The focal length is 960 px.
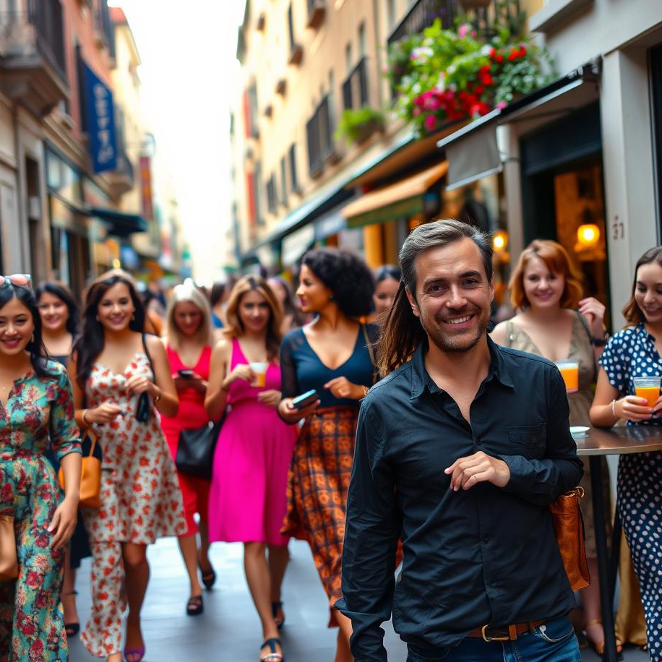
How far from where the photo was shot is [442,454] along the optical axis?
8.04 feet

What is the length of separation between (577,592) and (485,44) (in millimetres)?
5325

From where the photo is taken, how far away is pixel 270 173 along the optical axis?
35.4 meters

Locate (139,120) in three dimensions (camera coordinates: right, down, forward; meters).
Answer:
(-9.14, -10.04, 46.02)

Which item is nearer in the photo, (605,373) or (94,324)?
(605,373)

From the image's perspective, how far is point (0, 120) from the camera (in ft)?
42.3

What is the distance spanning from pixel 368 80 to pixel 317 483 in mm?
13397

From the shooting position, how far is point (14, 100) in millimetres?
13540

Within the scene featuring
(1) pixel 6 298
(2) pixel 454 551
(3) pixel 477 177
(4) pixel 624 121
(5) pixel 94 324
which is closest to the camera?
(2) pixel 454 551

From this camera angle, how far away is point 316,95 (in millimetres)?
23914

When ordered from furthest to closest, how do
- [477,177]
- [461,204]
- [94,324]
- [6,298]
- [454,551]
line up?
[461,204], [477,177], [94,324], [6,298], [454,551]

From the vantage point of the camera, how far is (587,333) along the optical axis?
5181 millimetres

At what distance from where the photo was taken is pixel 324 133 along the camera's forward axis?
21400 millimetres

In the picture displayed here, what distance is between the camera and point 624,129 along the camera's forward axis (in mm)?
6688

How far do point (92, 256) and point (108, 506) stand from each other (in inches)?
779

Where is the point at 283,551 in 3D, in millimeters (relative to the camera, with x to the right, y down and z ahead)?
(-288, 1339, 5852)

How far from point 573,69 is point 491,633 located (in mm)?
6102

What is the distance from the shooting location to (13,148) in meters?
13.7

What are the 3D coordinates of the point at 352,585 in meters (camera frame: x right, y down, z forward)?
(0.06, 0.67, 2.54)

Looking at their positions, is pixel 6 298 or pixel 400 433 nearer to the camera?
pixel 400 433

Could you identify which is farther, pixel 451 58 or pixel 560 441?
pixel 451 58

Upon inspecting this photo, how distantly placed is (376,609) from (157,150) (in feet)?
257

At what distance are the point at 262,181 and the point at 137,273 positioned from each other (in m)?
6.38
